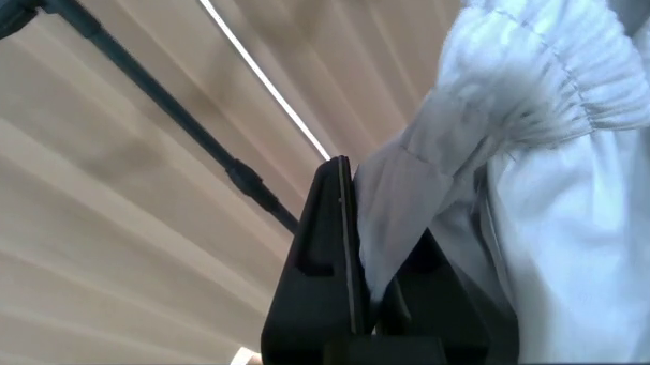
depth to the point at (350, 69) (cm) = 68.9
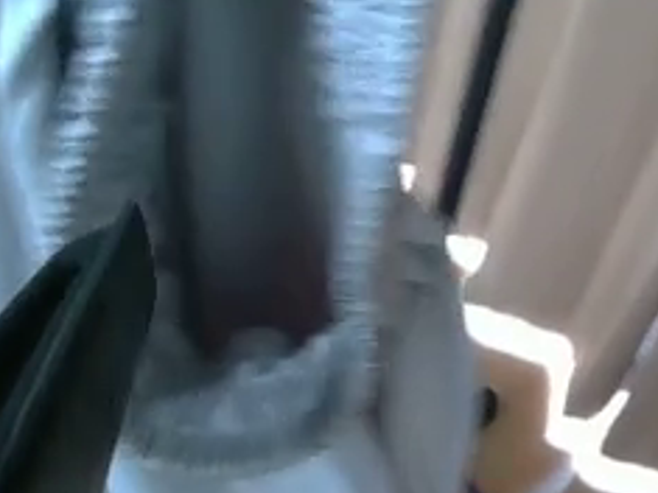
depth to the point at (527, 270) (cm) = 104.1
